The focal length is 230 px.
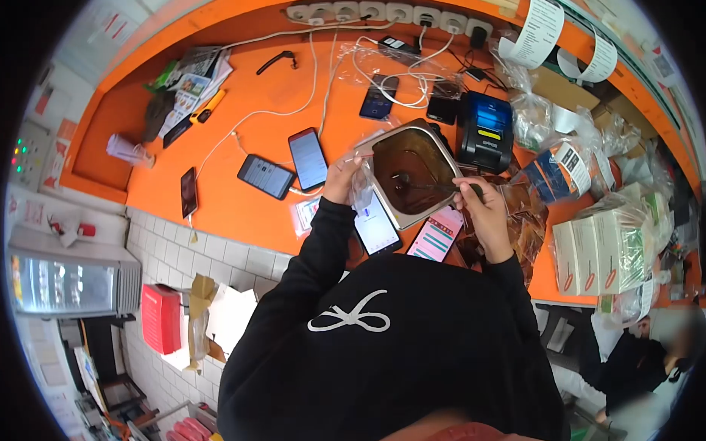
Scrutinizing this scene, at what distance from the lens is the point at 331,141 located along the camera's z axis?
1.774 ft

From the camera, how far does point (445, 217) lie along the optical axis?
1.499 ft

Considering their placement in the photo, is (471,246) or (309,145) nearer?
(471,246)

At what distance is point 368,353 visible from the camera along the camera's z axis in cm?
19.2

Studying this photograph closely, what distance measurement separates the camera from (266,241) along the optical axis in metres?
0.50

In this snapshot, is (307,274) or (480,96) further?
(480,96)

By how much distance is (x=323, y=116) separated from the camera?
55.7 cm

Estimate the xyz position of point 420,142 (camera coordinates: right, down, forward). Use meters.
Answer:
(0.133, -0.157, 0.431)

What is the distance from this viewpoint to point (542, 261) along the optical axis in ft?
1.34

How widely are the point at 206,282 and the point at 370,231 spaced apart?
2.816ft

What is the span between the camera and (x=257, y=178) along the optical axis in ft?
1.76

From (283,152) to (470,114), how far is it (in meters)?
0.45

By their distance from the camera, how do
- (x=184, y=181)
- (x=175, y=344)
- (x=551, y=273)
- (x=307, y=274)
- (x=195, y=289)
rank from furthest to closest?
(x=195, y=289)
(x=175, y=344)
(x=184, y=181)
(x=551, y=273)
(x=307, y=274)

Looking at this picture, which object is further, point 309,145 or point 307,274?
point 309,145

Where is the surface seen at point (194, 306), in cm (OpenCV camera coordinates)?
(-67.6, 34.9, 76.3)

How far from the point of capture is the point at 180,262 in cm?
139.4

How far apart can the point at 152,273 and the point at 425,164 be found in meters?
2.16

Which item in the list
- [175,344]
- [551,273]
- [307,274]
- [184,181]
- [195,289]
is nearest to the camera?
[307,274]

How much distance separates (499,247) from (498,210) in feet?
0.18

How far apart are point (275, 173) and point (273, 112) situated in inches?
7.80

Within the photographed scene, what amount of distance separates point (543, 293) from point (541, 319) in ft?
3.07

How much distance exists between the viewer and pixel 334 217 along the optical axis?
388 mm

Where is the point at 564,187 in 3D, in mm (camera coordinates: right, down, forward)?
(455, -81, 343)
